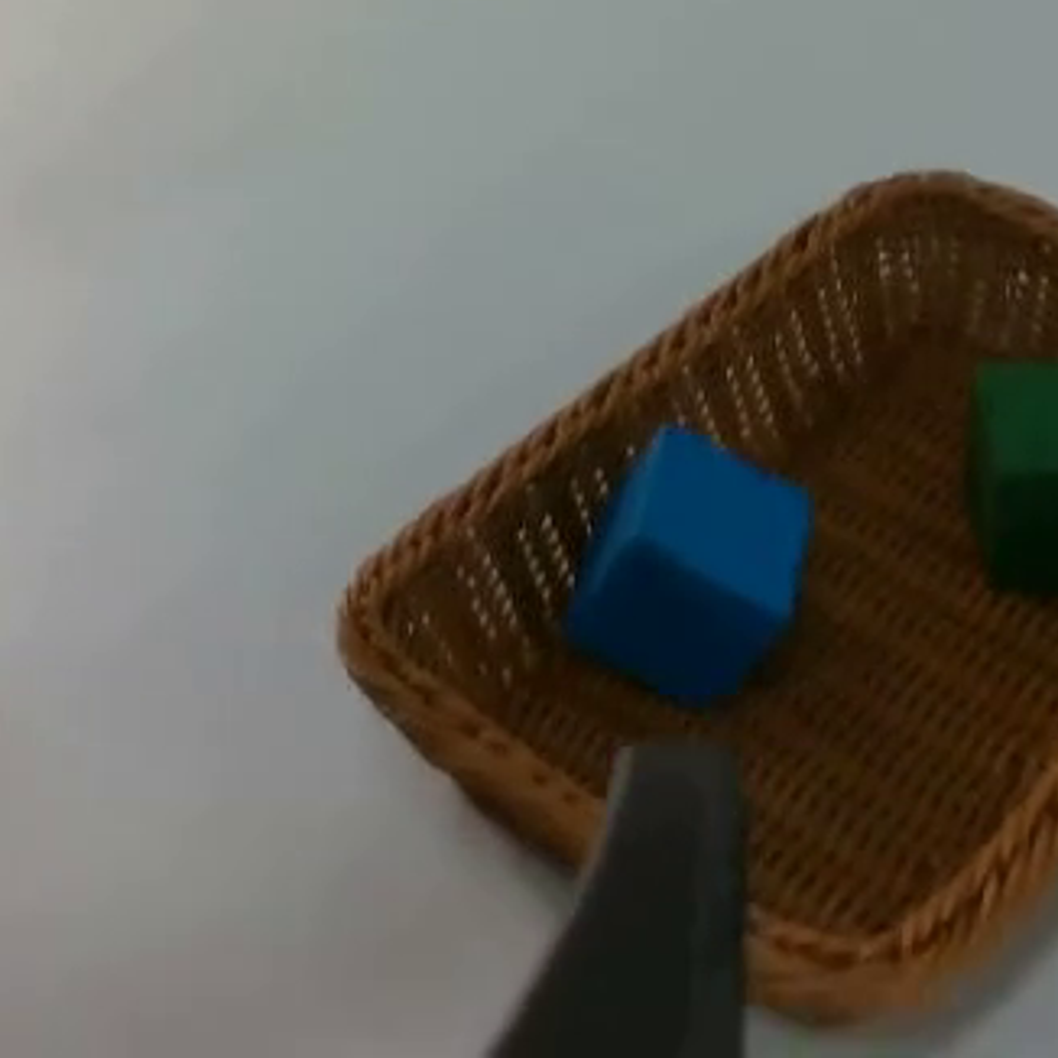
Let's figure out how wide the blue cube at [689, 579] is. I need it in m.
About 0.061 m, judging by the image.

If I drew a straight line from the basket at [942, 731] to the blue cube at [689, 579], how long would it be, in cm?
Around 9.1 cm, point to point.

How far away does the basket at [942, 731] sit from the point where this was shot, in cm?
56.4 cm.

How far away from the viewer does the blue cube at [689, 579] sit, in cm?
53.7 cm, roughly.

